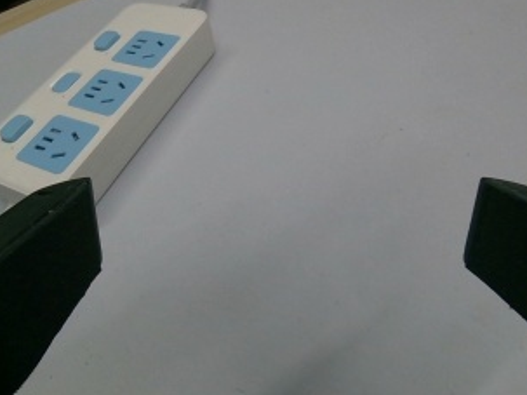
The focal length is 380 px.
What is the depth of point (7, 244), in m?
0.063
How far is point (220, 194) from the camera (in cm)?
20.0
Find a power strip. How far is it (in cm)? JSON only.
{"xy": [73, 133], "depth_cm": 20.0}
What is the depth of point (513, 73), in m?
0.222
